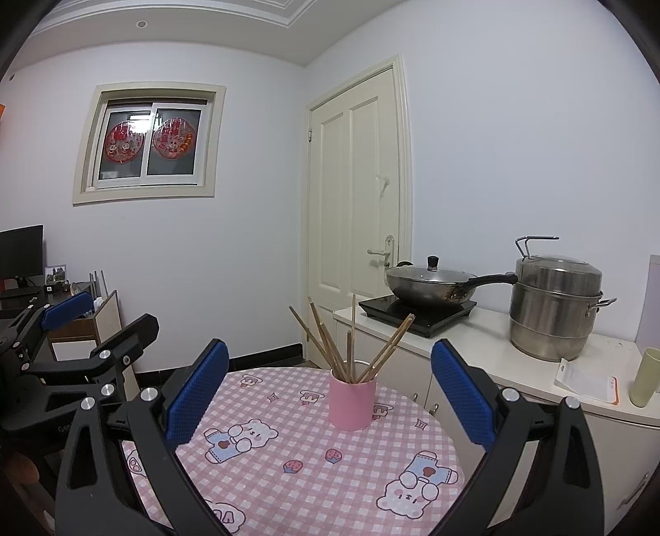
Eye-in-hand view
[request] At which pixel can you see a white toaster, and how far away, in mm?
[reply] The camera can't see the white toaster from here.
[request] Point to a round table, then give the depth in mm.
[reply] x=289, y=487, 254 millimetres
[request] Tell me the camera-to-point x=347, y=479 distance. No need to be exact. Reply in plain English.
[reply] From the viewpoint of this photo, point x=347, y=479 is 272 millimetres away.
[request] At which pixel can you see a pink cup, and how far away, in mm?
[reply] x=353, y=404, 374 millimetres
